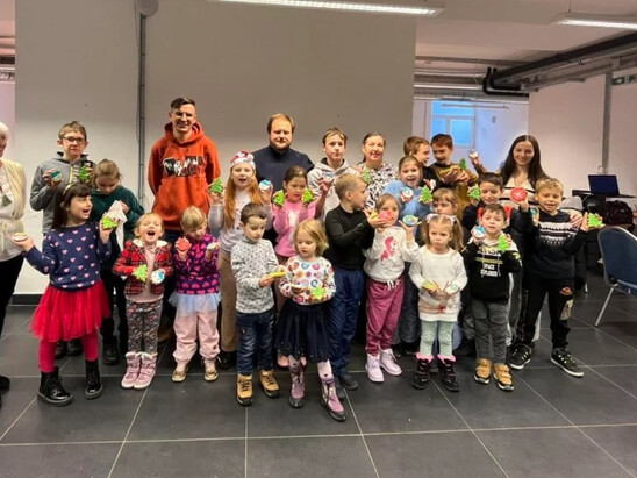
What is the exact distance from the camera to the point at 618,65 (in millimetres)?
6746

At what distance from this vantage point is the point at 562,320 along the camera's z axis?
11.5ft

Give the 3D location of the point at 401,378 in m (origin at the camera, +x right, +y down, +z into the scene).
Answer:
(0.54, 0.91, 3.23)

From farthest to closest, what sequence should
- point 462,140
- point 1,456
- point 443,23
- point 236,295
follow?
1. point 462,140
2. point 443,23
3. point 236,295
4. point 1,456

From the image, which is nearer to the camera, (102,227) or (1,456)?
(1,456)

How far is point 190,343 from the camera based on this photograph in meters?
3.09

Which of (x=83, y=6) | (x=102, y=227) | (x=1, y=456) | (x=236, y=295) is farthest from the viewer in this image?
(x=83, y=6)

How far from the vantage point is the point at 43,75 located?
430 cm

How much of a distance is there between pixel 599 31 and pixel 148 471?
7.00 meters

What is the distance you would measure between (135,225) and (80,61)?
6.95 ft

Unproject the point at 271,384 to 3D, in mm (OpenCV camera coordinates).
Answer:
(-283, 866, 2918)

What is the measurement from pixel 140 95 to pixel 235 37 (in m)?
1.06

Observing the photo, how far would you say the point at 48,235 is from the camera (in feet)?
8.59

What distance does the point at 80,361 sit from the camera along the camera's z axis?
326cm

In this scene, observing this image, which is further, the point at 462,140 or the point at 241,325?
the point at 462,140

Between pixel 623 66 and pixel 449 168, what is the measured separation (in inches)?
184

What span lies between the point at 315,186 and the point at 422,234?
0.76 metres

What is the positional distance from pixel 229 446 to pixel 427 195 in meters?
1.90

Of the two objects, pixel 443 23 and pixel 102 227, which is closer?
pixel 102 227

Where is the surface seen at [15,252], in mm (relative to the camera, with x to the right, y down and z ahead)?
(-1665, 77, 2610)

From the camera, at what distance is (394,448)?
243cm

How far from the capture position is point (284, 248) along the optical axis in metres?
3.07

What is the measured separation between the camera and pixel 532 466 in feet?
7.69
